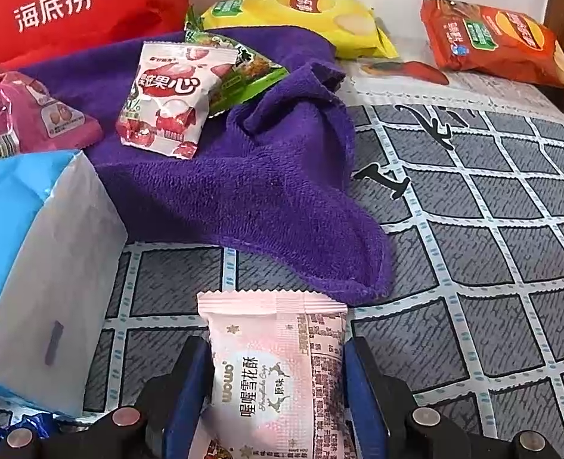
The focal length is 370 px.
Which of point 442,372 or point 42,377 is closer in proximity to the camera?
point 42,377

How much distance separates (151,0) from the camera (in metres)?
0.262

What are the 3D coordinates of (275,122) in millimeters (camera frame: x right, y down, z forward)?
(-3, -56, 187)

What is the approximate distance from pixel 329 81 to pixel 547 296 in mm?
144

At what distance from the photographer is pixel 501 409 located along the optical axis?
3.86 inches

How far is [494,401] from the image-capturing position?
0.100 meters

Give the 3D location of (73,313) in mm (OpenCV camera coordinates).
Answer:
(-72, 28, 109)

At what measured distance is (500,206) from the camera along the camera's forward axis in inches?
6.58

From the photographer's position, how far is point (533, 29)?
0.304 meters

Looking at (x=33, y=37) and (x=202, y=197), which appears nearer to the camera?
(x=202, y=197)

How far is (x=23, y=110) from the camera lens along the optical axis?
170mm

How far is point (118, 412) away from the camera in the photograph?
2.87 inches

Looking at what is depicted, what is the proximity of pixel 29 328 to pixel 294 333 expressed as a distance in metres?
0.082

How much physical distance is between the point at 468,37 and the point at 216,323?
0.356m

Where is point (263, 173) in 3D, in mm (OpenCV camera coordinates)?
(-6, -20, 132)

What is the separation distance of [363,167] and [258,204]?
3.05 inches

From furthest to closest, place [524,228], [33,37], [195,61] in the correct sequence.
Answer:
[33,37] → [195,61] → [524,228]

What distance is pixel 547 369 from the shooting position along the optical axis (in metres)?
0.106

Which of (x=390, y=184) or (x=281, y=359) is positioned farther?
(x=390, y=184)

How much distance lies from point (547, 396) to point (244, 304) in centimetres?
11.7

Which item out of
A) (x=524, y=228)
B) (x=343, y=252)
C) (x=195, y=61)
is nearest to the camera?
(x=343, y=252)

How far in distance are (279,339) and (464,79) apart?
31.9cm

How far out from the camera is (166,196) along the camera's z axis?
5.46 inches
